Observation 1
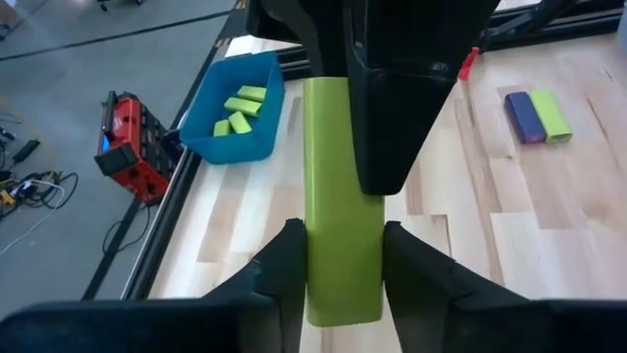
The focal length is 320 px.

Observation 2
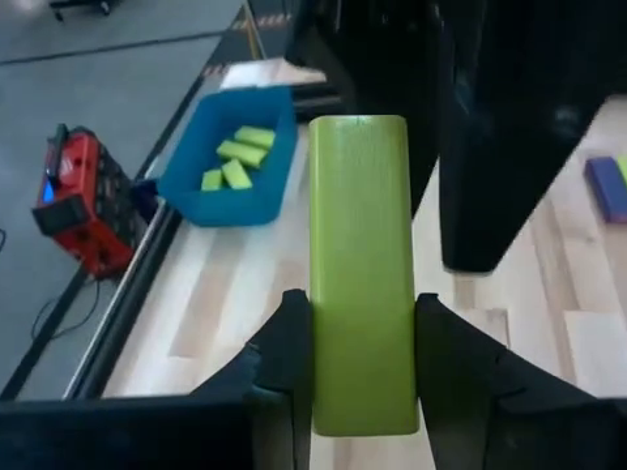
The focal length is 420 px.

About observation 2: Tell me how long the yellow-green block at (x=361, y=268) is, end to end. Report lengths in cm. Around 7.6 cm, longest side.
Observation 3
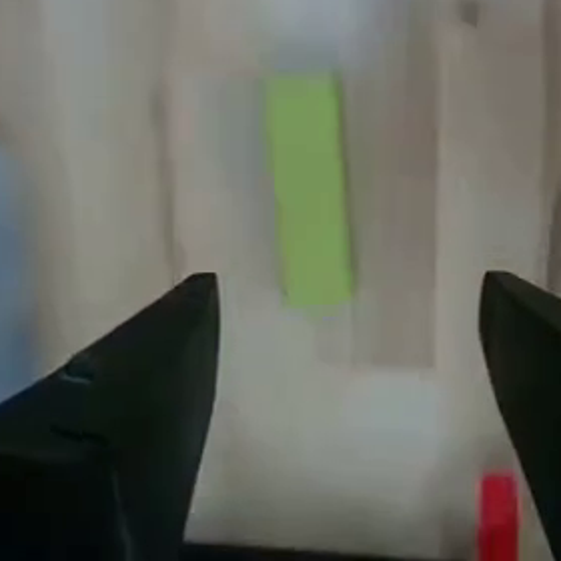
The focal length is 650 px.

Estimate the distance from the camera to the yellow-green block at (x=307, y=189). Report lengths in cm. The depth is 21.7 cm.
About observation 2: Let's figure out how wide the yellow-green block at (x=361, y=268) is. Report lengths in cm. The yellow-green block at (x=361, y=268): about 2.5 cm.
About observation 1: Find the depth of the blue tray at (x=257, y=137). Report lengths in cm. It's 43.8 cm away.
